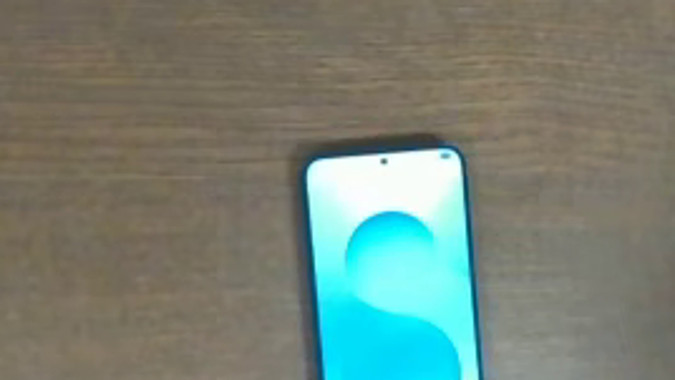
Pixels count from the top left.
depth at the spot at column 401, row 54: 39.2 cm
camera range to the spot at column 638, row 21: 41.4 cm
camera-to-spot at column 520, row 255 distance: 39.7 cm
